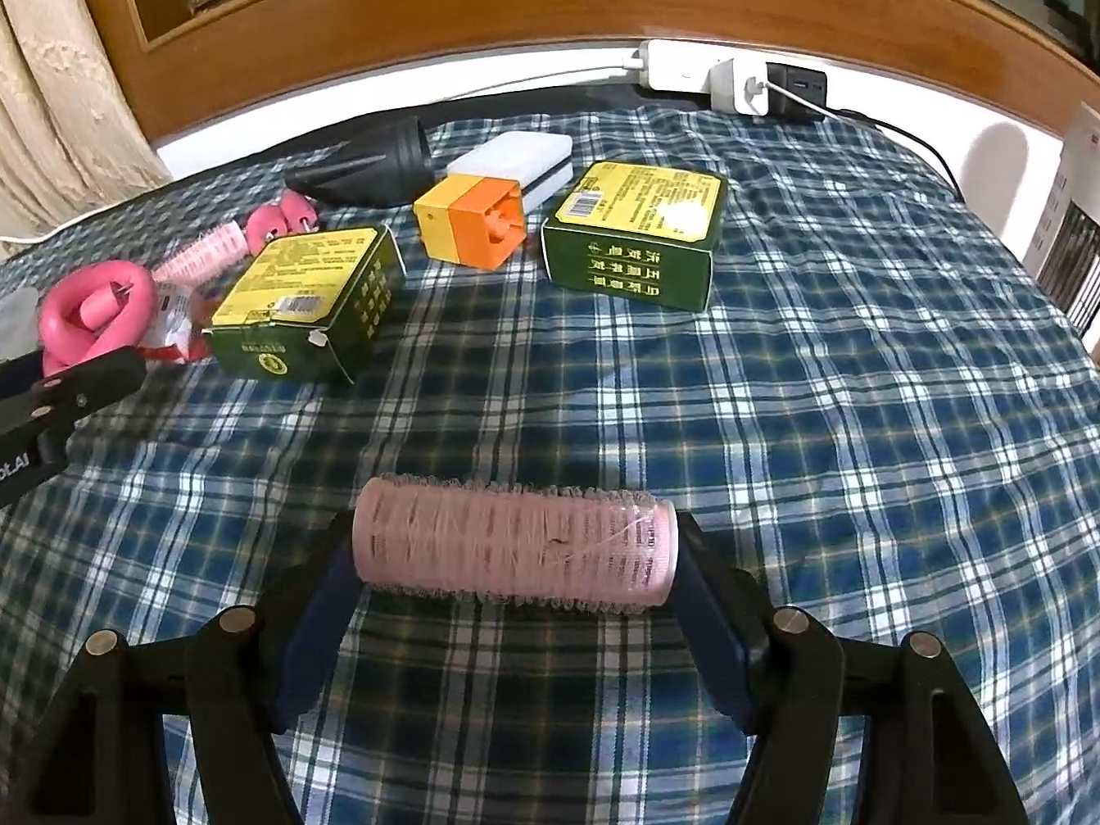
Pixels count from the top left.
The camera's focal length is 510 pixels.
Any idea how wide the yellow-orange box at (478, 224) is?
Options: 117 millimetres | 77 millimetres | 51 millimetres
51 millimetres
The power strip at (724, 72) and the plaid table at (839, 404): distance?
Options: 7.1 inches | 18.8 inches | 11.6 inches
11.6 inches
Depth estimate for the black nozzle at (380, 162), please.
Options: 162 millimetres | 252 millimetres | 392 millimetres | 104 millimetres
252 millimetres
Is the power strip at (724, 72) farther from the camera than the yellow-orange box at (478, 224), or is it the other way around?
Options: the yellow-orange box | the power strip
the power strip
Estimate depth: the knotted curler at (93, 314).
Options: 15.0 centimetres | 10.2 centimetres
15.0 centimetres
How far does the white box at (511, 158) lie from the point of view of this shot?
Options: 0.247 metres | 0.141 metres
0.247 metres
